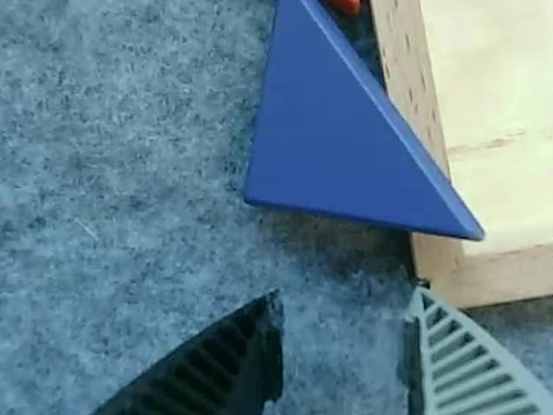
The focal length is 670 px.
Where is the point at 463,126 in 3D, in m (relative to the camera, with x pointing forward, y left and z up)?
(0.133, -0.037, 0.016)

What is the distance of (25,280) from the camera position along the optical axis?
14.4 centimetres

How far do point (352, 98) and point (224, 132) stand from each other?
0.107 feet

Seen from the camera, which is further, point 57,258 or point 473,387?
point 57,258

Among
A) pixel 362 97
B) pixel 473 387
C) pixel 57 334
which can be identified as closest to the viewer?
pixel 473 387

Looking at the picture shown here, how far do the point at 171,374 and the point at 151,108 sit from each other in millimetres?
62

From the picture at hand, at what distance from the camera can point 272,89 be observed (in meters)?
0.128

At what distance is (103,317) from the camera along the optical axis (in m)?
0.141

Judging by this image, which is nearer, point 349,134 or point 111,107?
point 349,134

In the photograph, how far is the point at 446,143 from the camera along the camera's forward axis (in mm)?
133

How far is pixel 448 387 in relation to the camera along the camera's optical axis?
9.5cm

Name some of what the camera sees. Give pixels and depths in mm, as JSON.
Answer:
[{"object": "dark blue triangle", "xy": [335, 140], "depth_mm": 121}]

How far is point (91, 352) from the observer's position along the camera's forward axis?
0.140 m

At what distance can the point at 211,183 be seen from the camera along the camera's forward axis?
5.54 inches

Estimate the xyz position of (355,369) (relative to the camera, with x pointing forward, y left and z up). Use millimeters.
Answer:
(132, -16, -32)

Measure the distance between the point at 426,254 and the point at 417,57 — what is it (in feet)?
0.134

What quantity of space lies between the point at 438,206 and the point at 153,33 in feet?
0.242

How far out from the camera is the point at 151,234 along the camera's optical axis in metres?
0.141
